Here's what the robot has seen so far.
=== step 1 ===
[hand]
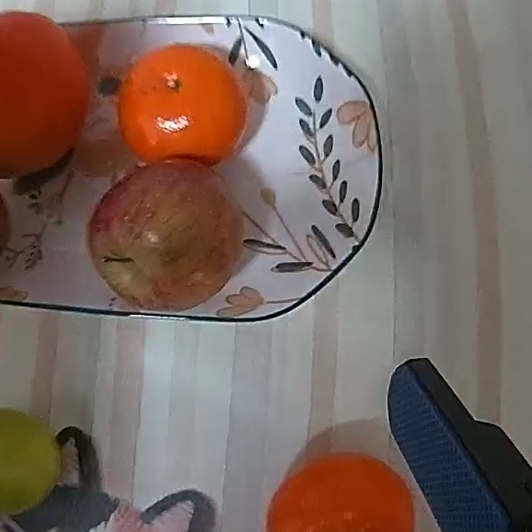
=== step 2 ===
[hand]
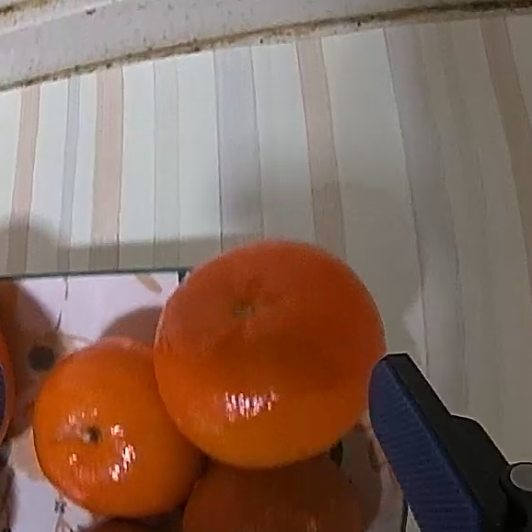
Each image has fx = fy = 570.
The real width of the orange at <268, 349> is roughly 6 centimeters.
